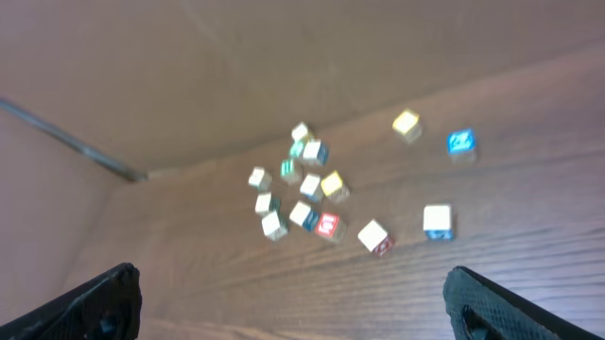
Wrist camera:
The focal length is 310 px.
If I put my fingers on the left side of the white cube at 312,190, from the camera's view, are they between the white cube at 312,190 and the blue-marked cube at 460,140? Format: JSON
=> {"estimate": "no"}
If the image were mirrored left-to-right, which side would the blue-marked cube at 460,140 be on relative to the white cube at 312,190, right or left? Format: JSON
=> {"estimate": "left"}
